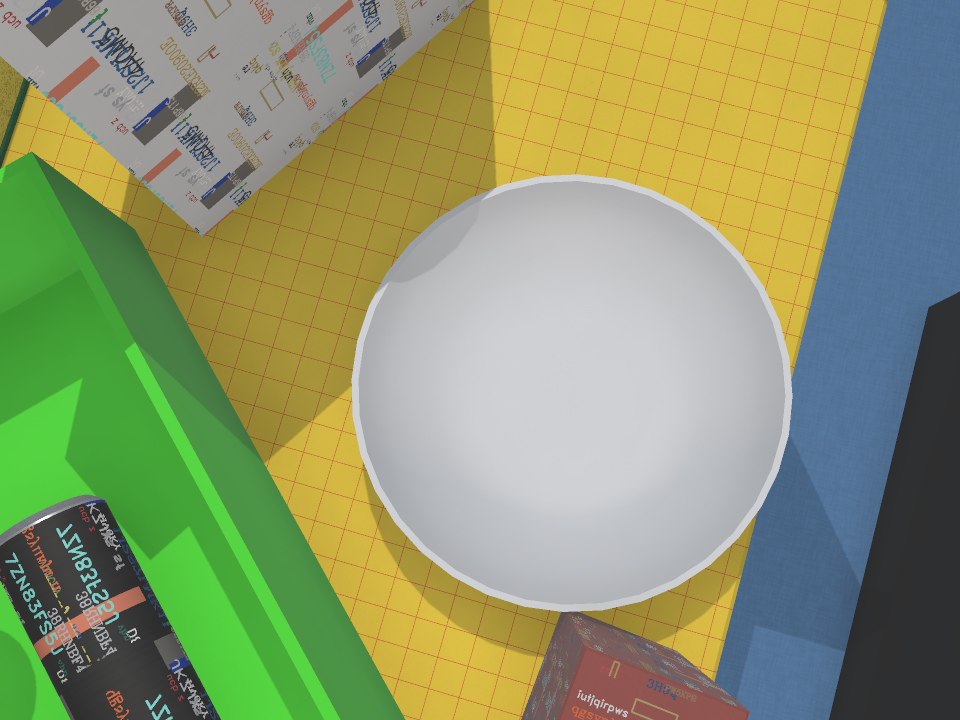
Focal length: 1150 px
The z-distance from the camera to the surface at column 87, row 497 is 50.2 centimeters.
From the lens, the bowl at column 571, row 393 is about 53.4 centimeters away.
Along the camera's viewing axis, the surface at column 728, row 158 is 55.1 centimeters out.
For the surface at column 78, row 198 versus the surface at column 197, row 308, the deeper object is the surface at column 197, row 308.
